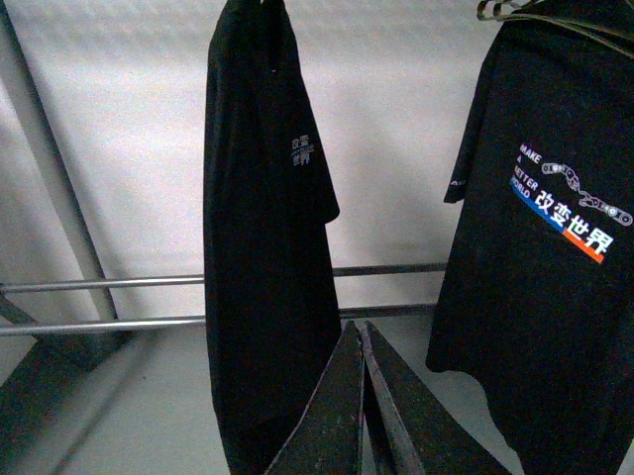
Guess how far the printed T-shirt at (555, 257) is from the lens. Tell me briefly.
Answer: Depth: 62.9 centimetres.
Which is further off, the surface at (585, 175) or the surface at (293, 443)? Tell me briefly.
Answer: Probably the surface at (585, 175).
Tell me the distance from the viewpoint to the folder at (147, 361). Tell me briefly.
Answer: I don't see the folder anywhere in the frame.
